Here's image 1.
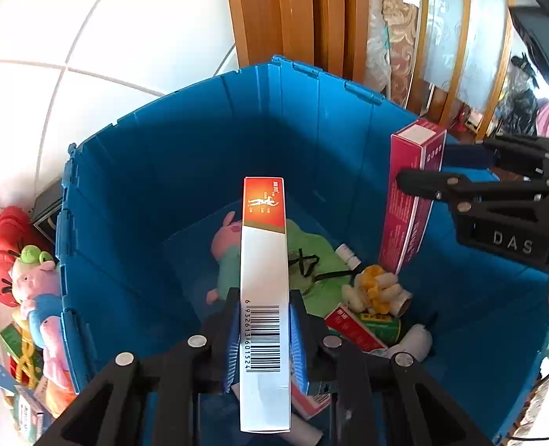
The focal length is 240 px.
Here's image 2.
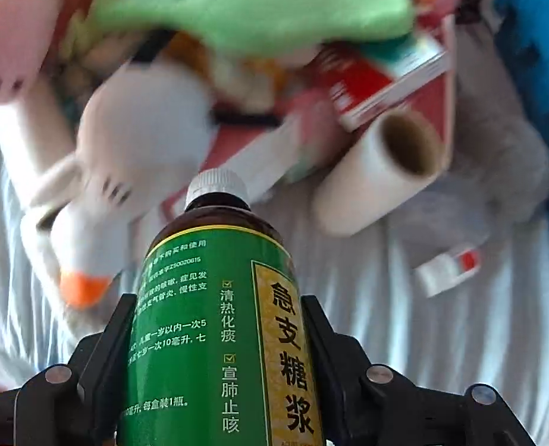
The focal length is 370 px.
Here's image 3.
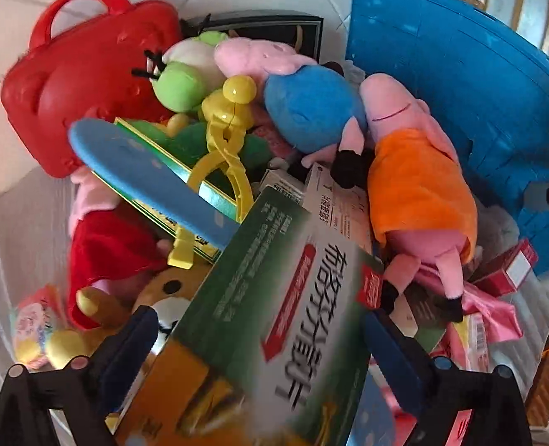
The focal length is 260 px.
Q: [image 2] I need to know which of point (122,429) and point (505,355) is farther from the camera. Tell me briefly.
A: Point (505,355) is farther.
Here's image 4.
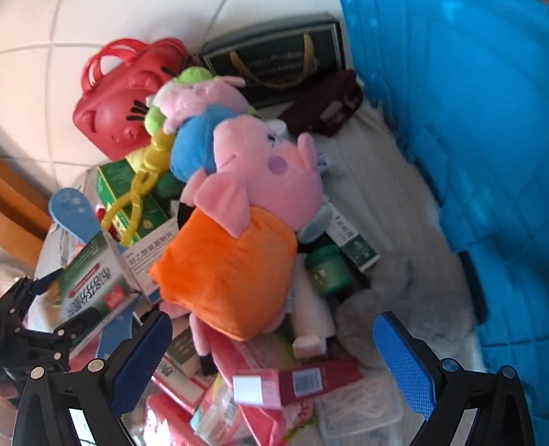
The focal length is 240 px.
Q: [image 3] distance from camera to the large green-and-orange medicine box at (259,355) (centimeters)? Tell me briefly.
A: About 8.3 centimetres.
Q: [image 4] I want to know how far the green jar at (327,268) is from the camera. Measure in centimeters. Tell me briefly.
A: Somewhere near 22.9 centimetres.
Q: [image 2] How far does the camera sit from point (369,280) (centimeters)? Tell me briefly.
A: About 27.0 centimetres from the camera.
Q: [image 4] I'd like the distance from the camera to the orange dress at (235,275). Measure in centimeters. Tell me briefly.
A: It's 16.9 centimetres away.
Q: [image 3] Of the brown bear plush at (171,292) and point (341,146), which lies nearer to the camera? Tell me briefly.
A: The brown bear plush at (171,292) is nearer the lens.
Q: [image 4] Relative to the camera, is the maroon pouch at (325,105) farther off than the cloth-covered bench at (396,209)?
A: Yes.
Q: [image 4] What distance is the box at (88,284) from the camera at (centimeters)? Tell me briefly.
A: That's 18.4 centimetres.
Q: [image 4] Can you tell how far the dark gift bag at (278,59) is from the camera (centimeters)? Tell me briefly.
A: Roughly 39.4 centimetres.
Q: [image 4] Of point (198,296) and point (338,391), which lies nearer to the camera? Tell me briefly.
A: Point (198,296), it seems.
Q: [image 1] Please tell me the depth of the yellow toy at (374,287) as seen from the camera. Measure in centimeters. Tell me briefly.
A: Close to 31.0 centimetres.
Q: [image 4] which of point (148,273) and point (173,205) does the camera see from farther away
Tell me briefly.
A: Point (173,205), by depth.
